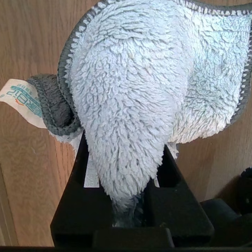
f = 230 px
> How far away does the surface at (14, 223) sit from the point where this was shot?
Approximately 58.5cm.
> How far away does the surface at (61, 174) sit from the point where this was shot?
Approximately 53.1cm.
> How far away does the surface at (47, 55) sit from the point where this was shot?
Approximately 42.3cm.
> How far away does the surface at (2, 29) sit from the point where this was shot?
Approximately 39.6cm.
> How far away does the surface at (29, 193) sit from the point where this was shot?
Approximately 54.6cm.
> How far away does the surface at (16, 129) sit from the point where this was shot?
Approximately 47.5cm.
